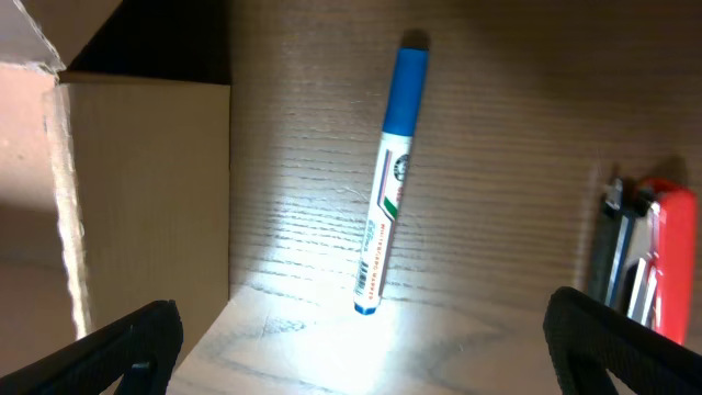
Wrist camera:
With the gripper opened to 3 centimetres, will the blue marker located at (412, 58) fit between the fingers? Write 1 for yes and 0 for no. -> 1
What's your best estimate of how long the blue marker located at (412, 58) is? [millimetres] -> about 142 millimetres
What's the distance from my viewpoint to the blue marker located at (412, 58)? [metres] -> about 0.158 metres
